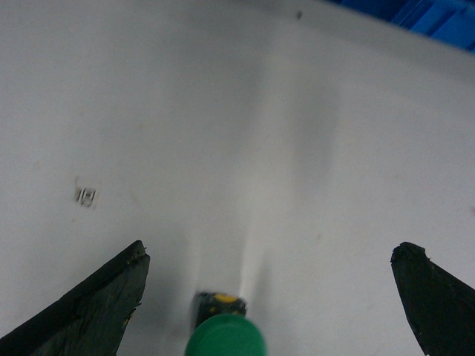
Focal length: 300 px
The sideways and vertical offset from the gripper's axis to the green button is 15 millimeters to the left and 44 millimeters down.
In this image, the depth of the green button is roughly 122 millimeters.
